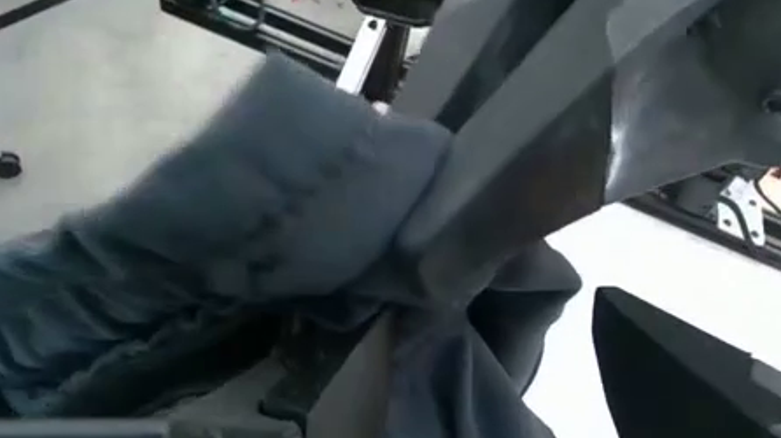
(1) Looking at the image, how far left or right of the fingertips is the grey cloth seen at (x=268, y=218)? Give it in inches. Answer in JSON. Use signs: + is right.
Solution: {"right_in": -1.2}
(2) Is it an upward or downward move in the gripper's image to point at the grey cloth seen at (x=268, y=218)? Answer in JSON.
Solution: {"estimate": "up"}
